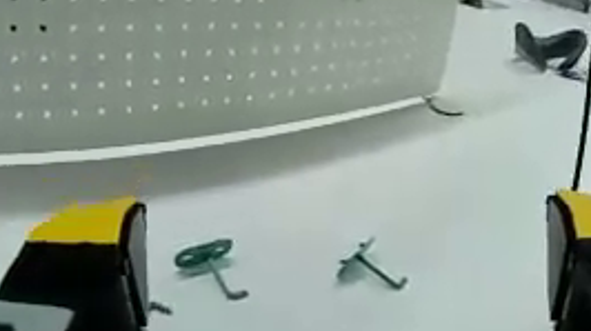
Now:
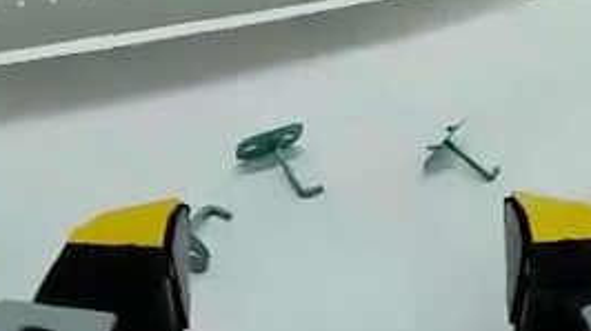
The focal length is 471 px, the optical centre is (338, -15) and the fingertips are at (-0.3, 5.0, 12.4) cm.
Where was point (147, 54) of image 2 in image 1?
[99, 169]
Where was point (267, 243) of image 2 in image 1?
out of view
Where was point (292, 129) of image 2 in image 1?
[222, 243]
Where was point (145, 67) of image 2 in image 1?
[97, 180]
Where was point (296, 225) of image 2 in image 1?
[227, 326]
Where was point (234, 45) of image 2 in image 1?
[178, 167]
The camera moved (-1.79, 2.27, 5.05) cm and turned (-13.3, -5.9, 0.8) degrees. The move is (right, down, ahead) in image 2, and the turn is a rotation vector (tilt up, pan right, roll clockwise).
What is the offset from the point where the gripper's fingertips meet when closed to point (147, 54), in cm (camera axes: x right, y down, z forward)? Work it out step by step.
In image 1: (99, 169)
Lens distortion: too large to triangulate
Estimated depth ~ 34.6 cm
Right of the camera ~ -15.0 cm
Down from the camera ~ 5.5 cm
Offset = (right, down, depth) - fingertips = (-15.0, 5.5, 34.6) - (-0.3, 5.0, 12.4) = (-14.7, 0.5, 22.2) cm
Between the fingers? no
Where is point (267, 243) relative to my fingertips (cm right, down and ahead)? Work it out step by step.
In image 1: out of view, so can't triangulate
Estimated depth ~ 21.0 cm
Right of the camera ~ -3.6 cm
Down from the camera ~ 13.0 cm
Offset = (right, down, depth) - fingertips = (-3.6, 13.0, 21.0) - (-0.3, 5.0, 12.4) = (-3.3, 8.0, 8.6) cm
Between the fingers? no
